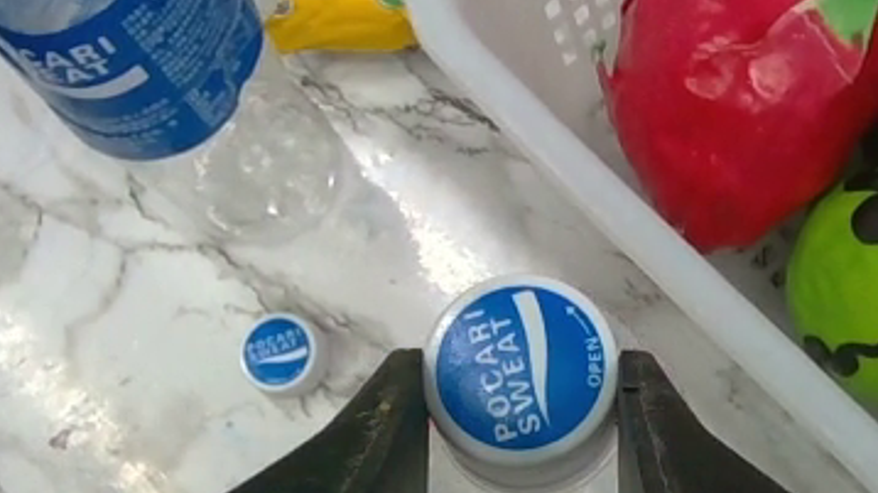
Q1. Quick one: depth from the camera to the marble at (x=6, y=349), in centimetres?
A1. Around 36.8 centimetres.

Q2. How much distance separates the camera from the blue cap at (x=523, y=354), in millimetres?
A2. About 136 millimetres.

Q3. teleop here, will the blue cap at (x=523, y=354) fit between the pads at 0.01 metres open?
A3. no

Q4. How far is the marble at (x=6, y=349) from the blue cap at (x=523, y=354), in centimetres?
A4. Around 31.4 centimetres.

